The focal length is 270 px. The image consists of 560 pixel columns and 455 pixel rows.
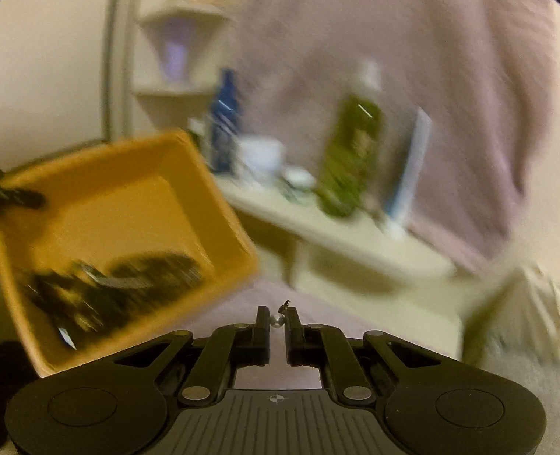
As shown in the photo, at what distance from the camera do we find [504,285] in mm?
287

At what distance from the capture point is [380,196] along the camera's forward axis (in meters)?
0.31

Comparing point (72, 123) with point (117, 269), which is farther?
point (72, 123)

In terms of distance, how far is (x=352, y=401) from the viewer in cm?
5.0

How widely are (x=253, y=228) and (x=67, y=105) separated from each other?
50.6cm

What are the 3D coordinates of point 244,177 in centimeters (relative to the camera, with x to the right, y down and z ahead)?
(-4.4, -6.3, 33.9)

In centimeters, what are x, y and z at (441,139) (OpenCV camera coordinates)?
(17.5, -9.9, 25.1)

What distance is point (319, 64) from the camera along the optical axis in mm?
291

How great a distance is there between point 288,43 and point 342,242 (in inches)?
10.23

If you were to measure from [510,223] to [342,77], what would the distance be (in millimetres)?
256

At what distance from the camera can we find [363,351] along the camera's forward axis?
0.08 metres

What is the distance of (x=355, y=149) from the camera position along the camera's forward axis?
0.27m

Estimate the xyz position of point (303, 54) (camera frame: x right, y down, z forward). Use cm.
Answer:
(3.0, -21.8, 29.4)

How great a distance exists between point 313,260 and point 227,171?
172 mm

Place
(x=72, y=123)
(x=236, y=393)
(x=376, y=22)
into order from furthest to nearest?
(x=72, y=123), (x=376, y=22), (x=236, y=393)

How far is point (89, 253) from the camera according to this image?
0.26 m

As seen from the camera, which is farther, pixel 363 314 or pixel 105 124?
pixel 105 124

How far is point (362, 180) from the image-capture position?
28.3cm

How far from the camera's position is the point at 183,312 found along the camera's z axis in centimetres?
24.4

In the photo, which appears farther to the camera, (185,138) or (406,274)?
(185,138)

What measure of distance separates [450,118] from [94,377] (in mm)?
335

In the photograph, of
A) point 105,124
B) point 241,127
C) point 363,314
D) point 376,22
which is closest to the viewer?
point 376,22

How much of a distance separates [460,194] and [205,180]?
0.30m
